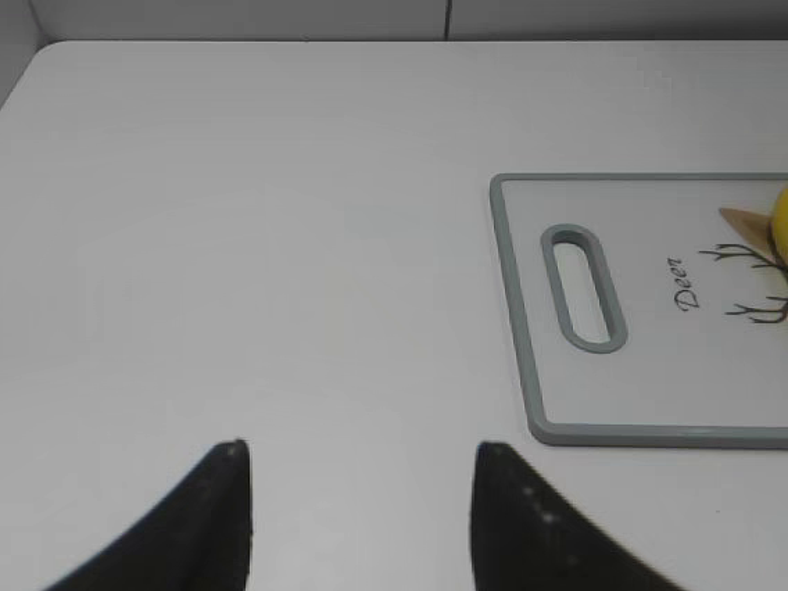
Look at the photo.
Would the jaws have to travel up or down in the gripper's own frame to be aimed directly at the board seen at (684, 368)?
down
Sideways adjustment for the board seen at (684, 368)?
7.7 inches to the right
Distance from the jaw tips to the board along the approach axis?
approximately 10.7 inches
